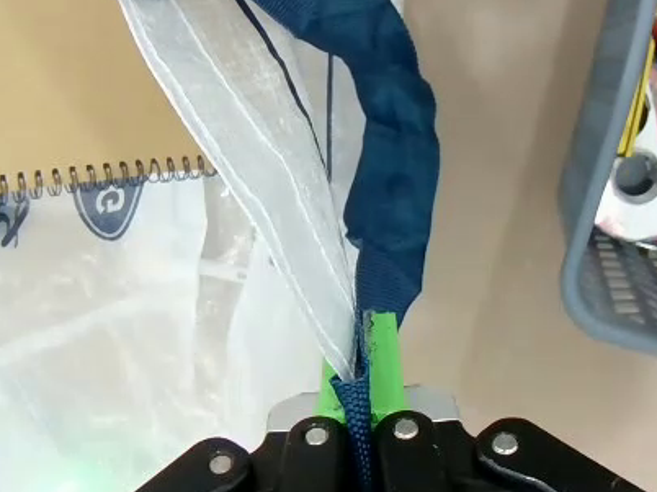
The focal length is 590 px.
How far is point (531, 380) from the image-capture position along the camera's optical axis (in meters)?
0.346

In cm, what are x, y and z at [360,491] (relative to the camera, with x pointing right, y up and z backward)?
(0.6, -4.8, -11.0)

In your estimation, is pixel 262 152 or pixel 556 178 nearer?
pixel 262 152

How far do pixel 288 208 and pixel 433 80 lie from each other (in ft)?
0.746

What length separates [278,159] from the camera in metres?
0.118

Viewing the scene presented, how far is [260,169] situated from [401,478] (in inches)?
2.49

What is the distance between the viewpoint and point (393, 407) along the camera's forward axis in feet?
0.377

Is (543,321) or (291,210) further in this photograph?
(543,321)

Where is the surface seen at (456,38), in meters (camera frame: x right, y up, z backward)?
(0.070, 0.116, -0.309)

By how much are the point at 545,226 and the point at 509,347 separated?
0.256 ft

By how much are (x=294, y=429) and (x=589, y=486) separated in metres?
0.054

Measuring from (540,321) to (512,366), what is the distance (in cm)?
3.4

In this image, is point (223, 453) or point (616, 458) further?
point (616, 458)

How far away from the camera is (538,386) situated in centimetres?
34.6

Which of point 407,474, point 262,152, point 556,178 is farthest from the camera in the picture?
point 556,178

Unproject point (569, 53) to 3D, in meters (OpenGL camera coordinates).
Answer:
(0.131, 0.106, -0.294)

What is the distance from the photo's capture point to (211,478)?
9.7 centimetres

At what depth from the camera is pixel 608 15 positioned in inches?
10.53

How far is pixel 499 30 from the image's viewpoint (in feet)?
0.989

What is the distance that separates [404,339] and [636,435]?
169 mm

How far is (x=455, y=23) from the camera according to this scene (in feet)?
1.009

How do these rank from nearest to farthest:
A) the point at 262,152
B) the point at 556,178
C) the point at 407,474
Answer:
the point at 407,474 < the point at 262,152 < the point at 556,178

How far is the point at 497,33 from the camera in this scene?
0.992ft
